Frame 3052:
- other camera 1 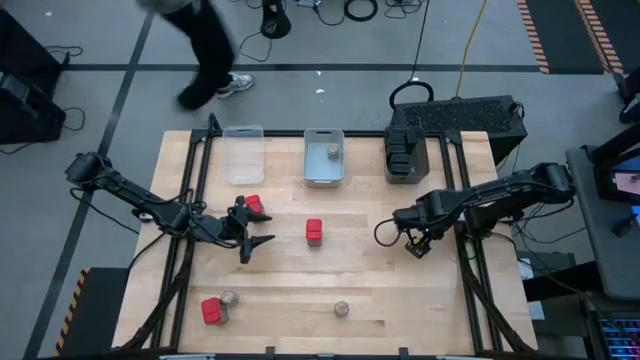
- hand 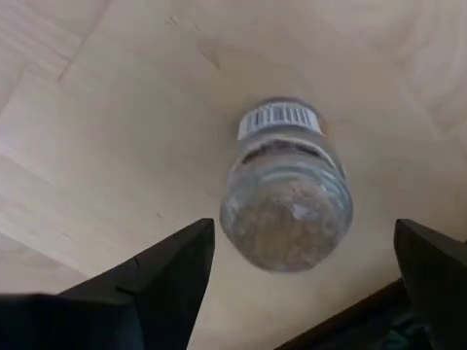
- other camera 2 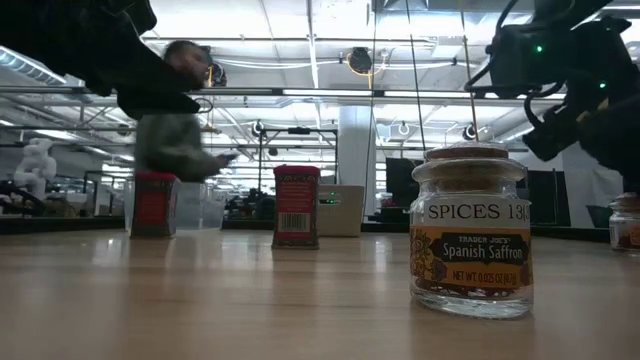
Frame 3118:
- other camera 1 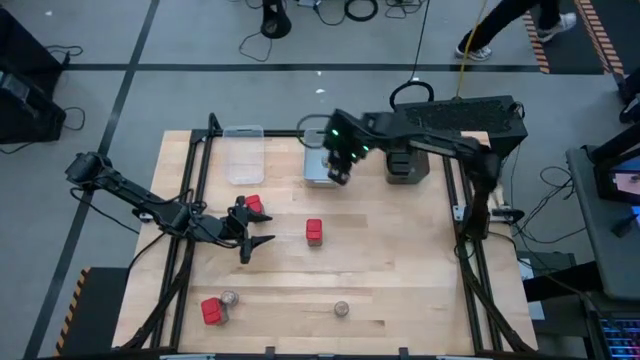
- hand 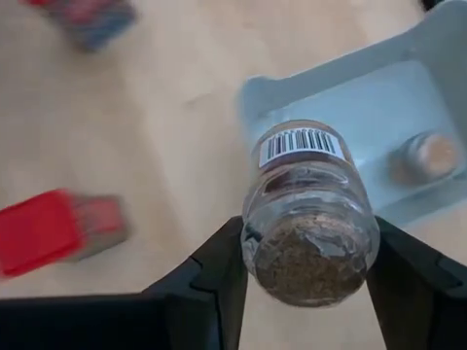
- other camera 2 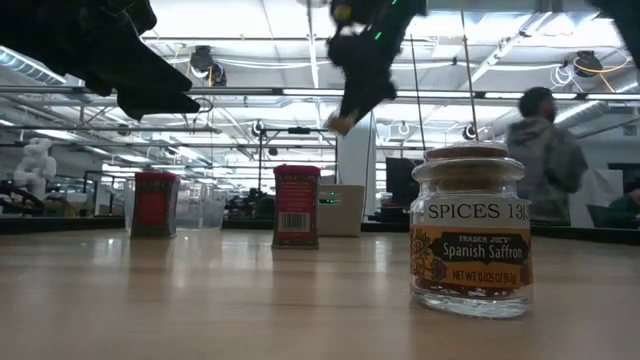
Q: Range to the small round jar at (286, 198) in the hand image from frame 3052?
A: The camera is separated from the small round jar at (286, 198) in the hand image from frame 3052 by 8.0 cm.
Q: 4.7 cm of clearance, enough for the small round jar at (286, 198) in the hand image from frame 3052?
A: yes
